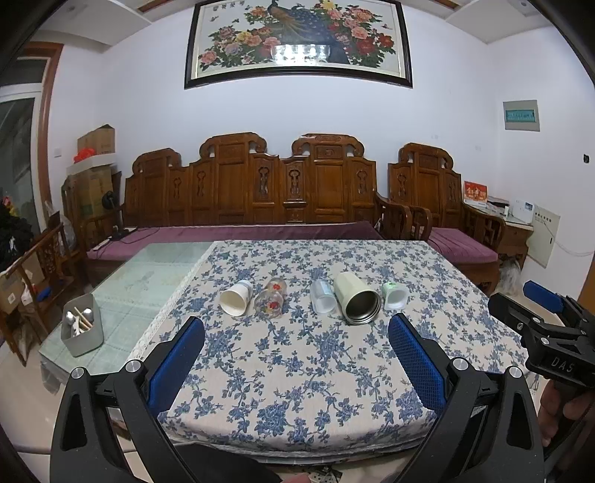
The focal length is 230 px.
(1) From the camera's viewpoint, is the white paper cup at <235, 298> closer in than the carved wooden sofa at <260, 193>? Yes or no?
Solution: yes
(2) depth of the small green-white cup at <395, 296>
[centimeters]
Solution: roughly 53.8 centimetres
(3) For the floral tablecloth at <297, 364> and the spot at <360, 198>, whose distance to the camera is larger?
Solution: the spot at <360, 198>
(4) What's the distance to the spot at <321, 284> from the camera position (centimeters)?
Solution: roughly 56.1 centimetres
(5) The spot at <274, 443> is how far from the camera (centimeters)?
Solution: roughly 25.9 centimetres
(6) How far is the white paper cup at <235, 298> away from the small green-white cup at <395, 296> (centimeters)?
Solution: roughly 39.5 centimetres
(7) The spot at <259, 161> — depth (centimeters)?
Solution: roughly 153.7 centimetres
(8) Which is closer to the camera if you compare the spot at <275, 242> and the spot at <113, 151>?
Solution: the spot at <275, 242>
